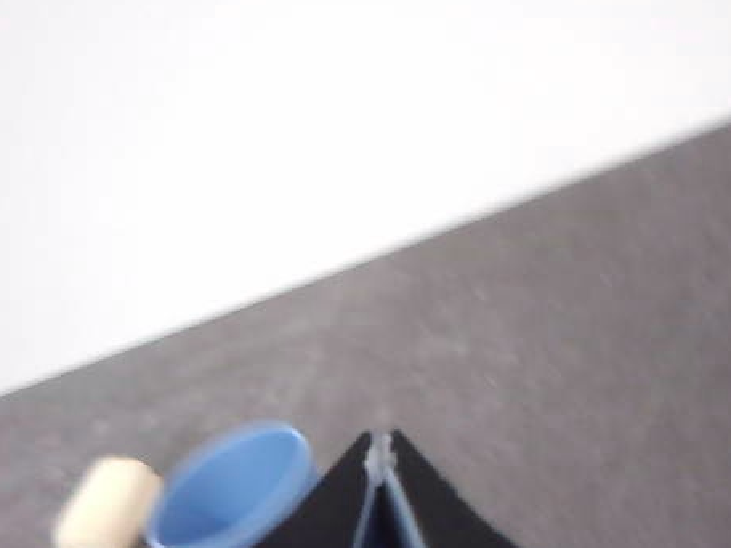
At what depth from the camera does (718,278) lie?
19.19 inches

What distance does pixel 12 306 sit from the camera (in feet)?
3.003

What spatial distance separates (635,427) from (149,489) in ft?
1.149

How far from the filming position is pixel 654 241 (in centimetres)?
56.8

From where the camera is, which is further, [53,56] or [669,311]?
[53,56]

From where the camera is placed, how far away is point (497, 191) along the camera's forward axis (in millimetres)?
784

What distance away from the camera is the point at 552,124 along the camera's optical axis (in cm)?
74.5

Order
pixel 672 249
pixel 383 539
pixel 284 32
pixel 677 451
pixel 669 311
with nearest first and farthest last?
pixel 383 539 → pixel 677 451 → pixel 669 311 → pixel 672 249 → pixel 284 32

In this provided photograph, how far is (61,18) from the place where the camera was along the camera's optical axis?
2.477 feet

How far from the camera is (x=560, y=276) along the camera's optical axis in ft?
1.927

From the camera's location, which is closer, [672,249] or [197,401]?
[672,249]

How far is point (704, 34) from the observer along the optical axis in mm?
691

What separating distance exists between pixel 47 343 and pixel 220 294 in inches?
9.71

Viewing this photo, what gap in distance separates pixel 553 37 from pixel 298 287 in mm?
381

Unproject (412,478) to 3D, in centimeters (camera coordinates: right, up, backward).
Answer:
(0.7, -3.1, -10.8)

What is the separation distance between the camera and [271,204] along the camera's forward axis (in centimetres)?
81.9

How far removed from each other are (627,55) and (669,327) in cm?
35.3

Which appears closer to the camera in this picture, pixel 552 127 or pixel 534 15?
pixel 534 15

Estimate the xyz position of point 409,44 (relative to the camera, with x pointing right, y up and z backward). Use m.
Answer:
(0.044, 0.227, -0.726)

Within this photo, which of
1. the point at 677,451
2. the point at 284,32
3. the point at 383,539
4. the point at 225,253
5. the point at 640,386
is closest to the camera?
the point at 383,539

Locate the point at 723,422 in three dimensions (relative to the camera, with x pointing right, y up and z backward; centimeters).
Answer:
(18.7, -7.7, -37.1)

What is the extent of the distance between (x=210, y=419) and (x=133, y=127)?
1.140 feet

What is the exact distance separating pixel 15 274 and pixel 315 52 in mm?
464
